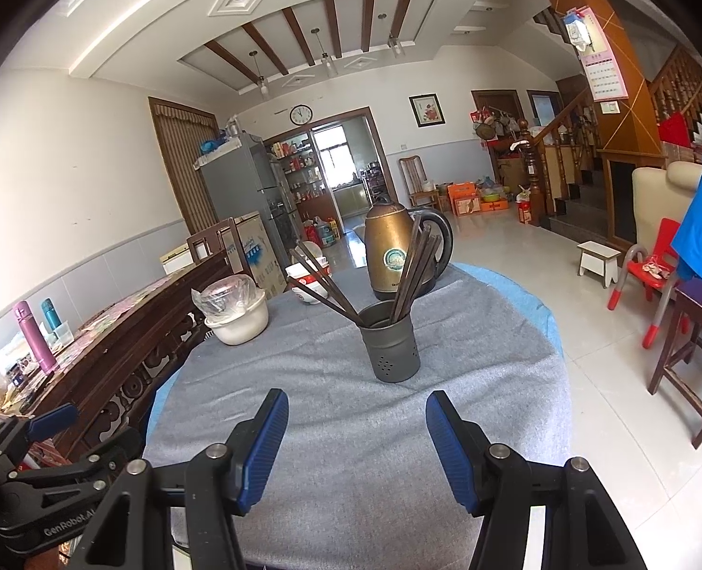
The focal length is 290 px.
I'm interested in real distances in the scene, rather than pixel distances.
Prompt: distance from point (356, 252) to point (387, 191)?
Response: 1.79 m.

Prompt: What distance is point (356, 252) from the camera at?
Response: 3.66 m.

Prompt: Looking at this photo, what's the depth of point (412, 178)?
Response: 4.41 m.

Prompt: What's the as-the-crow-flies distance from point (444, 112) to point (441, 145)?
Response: 0.61 m.

